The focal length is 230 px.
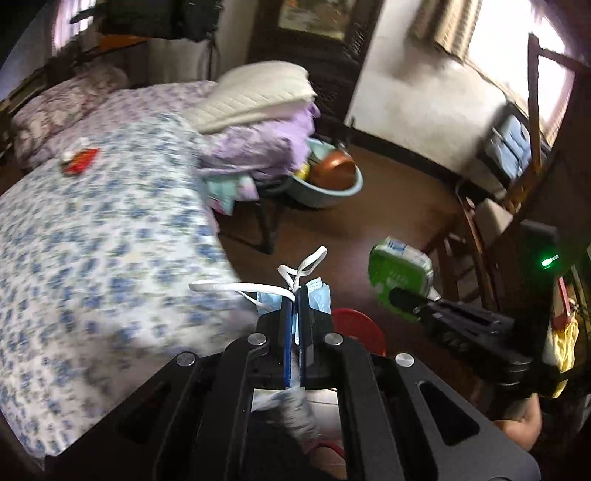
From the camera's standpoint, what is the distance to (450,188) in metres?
1.466

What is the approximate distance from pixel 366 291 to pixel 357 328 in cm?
25.7

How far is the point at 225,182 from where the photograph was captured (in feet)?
1.766

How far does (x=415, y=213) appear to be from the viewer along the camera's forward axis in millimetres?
1144

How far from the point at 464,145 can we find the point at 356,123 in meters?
0.832

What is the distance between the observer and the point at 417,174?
143.0 cm

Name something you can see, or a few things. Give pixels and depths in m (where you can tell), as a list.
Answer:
- blue-flowered sheet (96, 237)
- red round bin (359, 328): 0.548 m
- blue face mask (318, 299)
- copper pot (328, 178): 0.871 m
- wooden chair (480, 237): 0.461 m
- white scrap (69, 156)

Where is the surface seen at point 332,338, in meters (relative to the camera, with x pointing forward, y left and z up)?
(0.080, -0.014, -0.038)

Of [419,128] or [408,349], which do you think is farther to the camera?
[419,128]

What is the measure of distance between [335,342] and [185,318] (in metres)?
0.129

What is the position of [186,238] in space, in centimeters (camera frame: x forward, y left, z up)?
(19.7, 10.3, -0.1)

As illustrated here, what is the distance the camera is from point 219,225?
32.90 inches

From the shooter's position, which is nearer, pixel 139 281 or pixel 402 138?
pixel 139 281

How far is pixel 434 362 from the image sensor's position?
0.642 m

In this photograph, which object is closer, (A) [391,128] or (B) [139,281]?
(B) [139,281]

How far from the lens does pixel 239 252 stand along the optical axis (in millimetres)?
786

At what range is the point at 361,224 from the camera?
99.5 cm

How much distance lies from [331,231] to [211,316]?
80.3 centimetres
